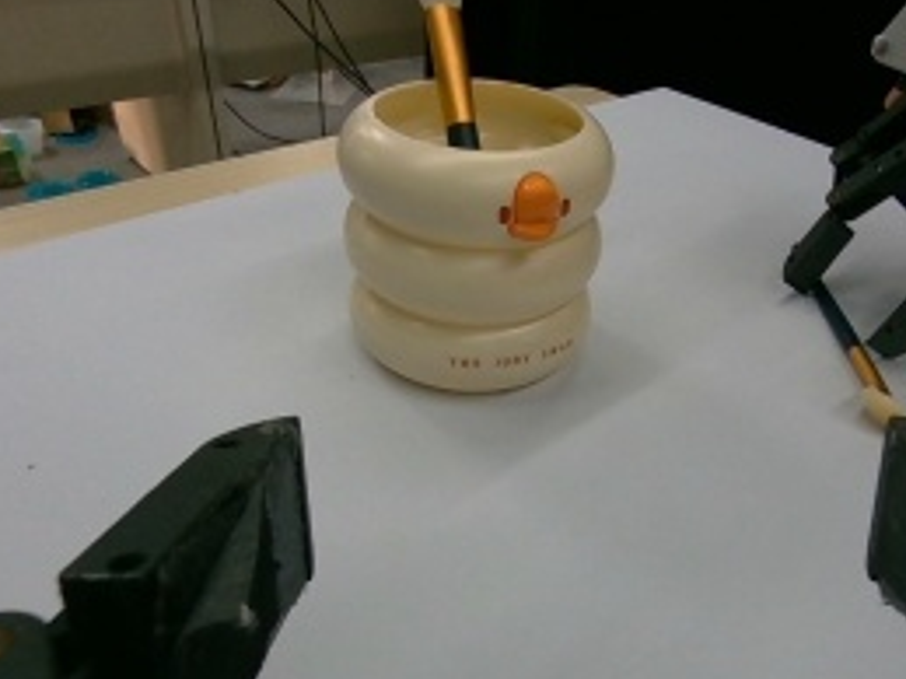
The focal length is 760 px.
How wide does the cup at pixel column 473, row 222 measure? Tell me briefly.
9.7 cm, roughly.
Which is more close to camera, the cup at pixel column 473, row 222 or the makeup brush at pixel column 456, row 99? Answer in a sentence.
Pretty sure it's the cup.
